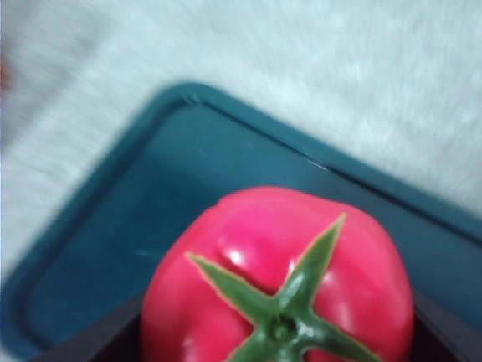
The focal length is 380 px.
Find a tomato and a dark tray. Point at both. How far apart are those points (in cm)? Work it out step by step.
Tomato: pixel (263, 232), depth ≈ 9.3 cm
Dark tray: pixel (199, 146), depth ≈ 19.5 cm
Gap in the image plane ≈ 5.1 cm
Depth gap = 19.5 − 9.3 = 10.2 cm
Straight-line distance = √(gap in the image plane² + depth gap²) = √(5.1² + 10.2²) = 11.4 cm
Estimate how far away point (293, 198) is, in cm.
10.4
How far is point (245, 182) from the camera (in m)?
0.187
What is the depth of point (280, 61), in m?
0.212
